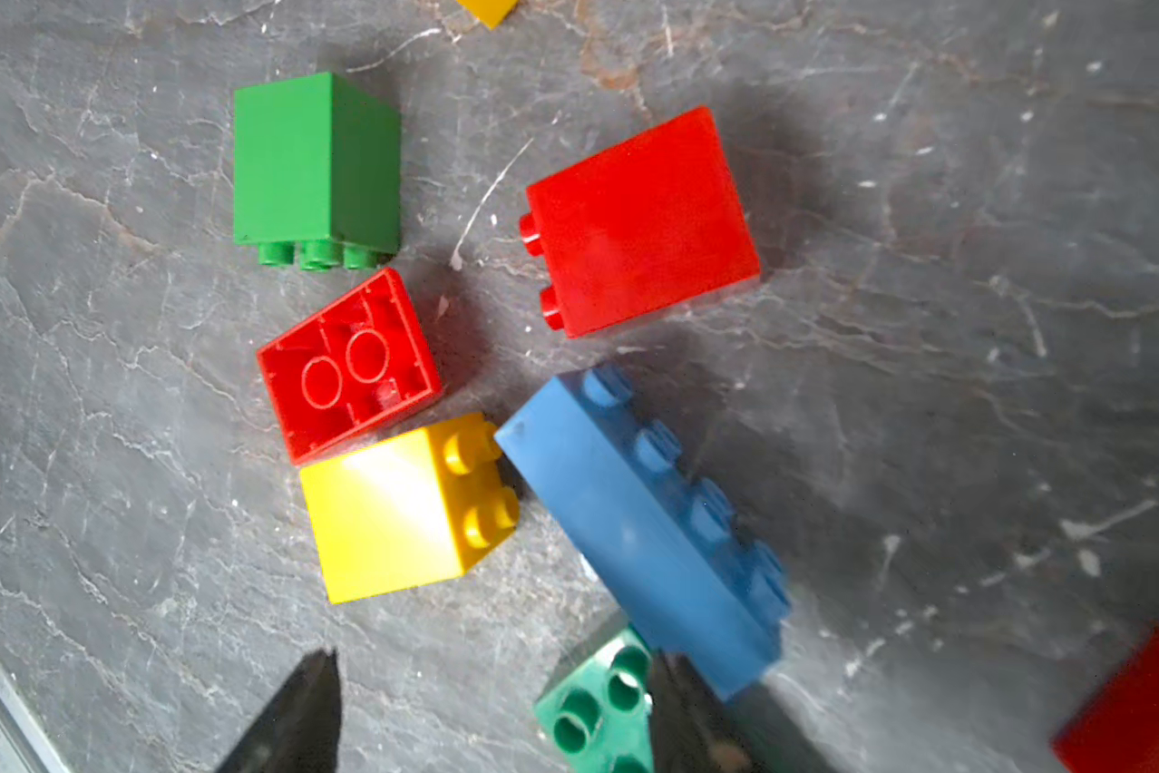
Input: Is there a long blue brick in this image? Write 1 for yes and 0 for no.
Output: 1
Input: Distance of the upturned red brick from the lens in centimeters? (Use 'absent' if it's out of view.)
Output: Approx. 16.1 cm.
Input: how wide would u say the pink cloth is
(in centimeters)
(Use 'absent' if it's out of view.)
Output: absent
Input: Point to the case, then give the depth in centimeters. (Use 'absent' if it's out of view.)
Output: absent
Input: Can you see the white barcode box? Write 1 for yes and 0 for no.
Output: 0
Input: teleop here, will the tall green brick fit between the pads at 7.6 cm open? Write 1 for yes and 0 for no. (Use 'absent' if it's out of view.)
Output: 1
